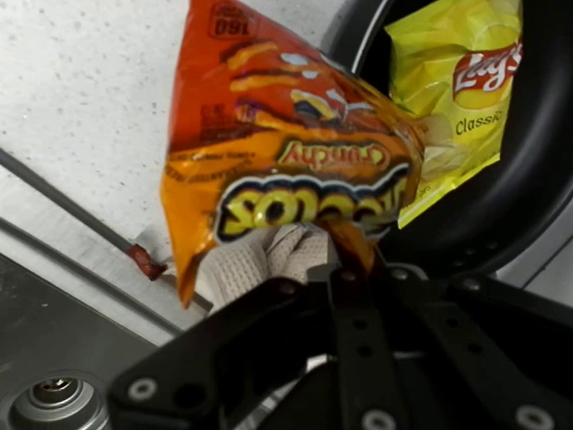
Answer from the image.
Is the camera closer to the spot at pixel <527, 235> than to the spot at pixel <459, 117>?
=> No.
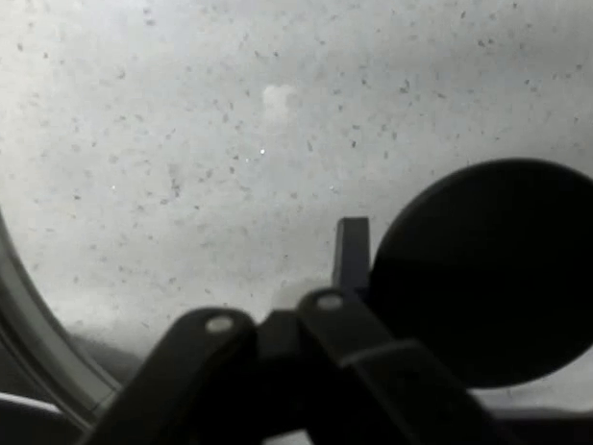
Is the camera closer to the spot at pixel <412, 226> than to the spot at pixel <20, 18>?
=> Yes.
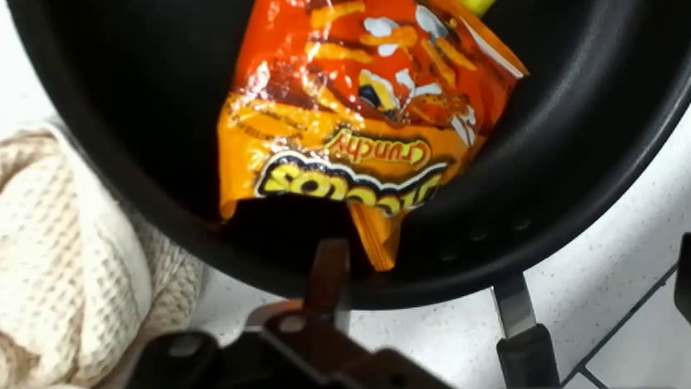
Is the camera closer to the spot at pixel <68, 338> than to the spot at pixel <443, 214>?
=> Yes.
